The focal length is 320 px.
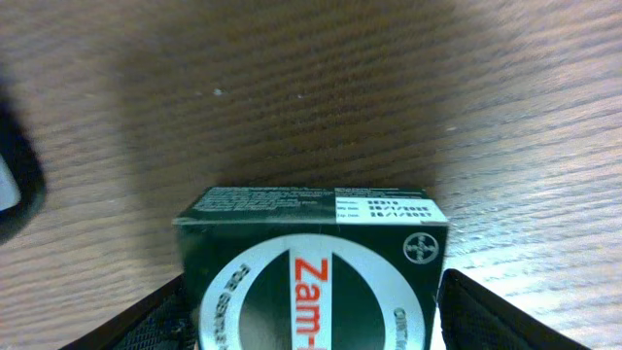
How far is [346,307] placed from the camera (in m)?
0.07

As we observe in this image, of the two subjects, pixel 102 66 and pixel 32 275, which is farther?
pixel 32 275

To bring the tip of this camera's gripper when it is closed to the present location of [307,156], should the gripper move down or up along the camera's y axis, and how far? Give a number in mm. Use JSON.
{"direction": "up", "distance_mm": 39}

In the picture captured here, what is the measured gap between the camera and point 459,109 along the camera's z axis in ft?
0.28

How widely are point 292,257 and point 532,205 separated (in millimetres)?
73

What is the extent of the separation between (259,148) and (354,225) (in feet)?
0.13

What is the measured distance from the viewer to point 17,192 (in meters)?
0.09

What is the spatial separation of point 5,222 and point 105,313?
0.05m

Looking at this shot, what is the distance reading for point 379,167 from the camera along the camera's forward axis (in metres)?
0.09

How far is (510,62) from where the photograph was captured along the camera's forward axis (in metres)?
0.08

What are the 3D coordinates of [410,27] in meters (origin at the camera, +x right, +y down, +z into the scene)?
(0.025, -0.038, 0.081)

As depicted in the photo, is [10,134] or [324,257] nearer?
[324,257]

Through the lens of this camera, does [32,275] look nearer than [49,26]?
No

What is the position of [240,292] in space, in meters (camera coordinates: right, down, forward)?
(-0.017, 0.027, 0.074)

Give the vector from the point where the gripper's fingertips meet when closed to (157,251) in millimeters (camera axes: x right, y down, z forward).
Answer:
(-51, -9, 9)

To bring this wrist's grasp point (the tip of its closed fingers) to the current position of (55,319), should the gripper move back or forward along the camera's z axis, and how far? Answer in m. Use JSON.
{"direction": "forward", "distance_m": 0.019}

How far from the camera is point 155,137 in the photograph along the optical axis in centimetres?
9.3

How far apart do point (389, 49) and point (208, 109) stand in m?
0.05

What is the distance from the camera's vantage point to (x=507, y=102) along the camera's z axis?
8.5cm

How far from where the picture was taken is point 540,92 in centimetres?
8.4

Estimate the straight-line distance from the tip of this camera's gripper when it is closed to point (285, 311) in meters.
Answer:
0.02

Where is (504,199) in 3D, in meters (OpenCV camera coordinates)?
(0.057, 0.007, 0.093)

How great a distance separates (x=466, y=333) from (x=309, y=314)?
0.04 metres

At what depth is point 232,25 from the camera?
83mm

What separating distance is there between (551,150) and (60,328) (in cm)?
17.5
